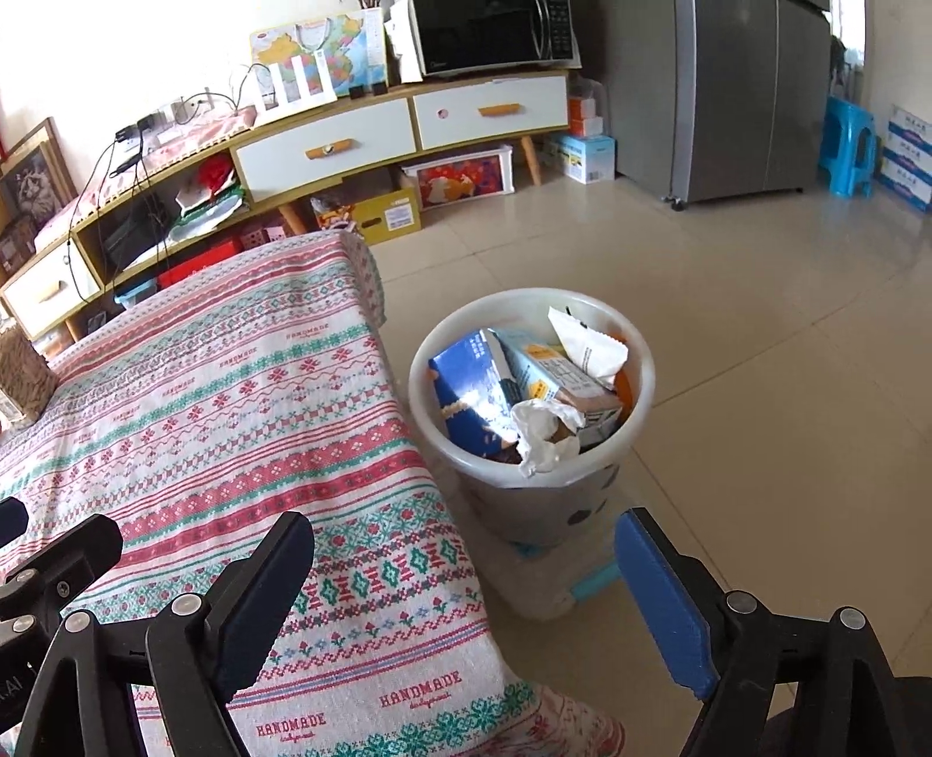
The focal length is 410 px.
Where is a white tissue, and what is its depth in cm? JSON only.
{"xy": [539, 418], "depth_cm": 27.6}
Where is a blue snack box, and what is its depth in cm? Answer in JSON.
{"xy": [473, 385], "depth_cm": 31.9}
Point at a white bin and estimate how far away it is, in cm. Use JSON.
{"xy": [539, 510], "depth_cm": 36.5}
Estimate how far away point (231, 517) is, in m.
0.268
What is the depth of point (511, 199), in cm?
138.4
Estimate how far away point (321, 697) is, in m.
0.177
